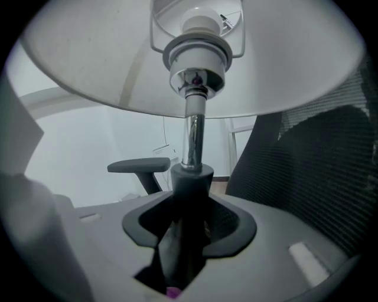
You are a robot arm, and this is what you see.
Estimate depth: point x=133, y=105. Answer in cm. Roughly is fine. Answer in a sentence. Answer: The camera sees point x=133, y=105 at a depth of 11 cm.
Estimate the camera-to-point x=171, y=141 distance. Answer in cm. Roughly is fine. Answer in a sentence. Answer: From the viewpoint of this photo, point x=171, y=141 is 115 cm away.
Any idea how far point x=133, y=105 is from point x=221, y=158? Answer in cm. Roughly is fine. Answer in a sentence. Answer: The distance separating point x=133, y=105 and point x=221, y=158 is roughly 101 cm.
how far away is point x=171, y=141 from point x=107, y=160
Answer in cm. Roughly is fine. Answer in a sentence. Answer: The distance separating point x=107, y=160 and point x=171, y=141 is roughly 75 cm.
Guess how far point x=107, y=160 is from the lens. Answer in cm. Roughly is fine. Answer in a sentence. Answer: Measured from the camera, point x=107, y=160 is 64 cm away.
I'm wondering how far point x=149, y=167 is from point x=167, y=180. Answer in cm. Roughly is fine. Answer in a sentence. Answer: The real-world distance between point x=167, y=180 and point x=149, y=167 is approximately 91 cm.
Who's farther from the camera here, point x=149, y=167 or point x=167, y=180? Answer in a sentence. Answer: Between point x=149, y=167 and point x=167, y=180, the one lying at greater depth is point x=167, y=180.
